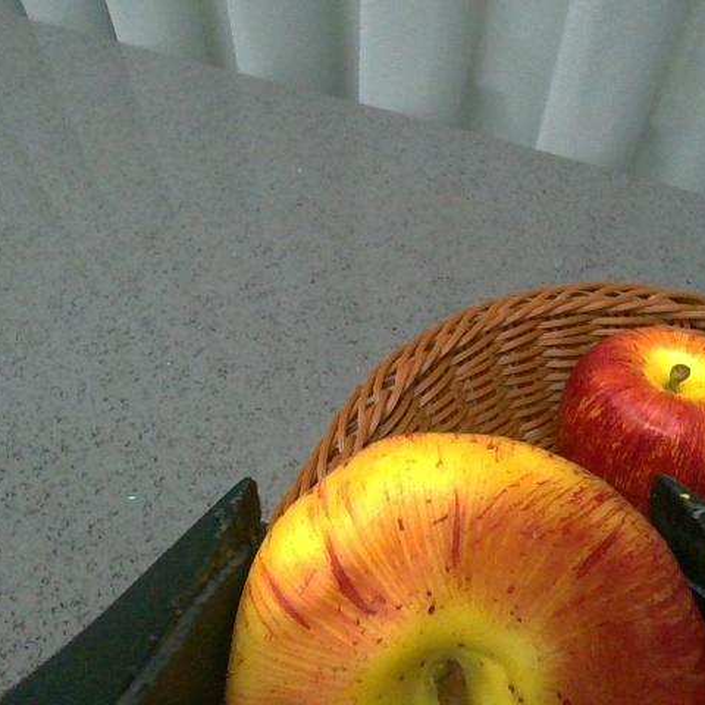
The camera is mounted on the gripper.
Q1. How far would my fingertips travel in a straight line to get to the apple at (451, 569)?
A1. It measures 3.1 cm.

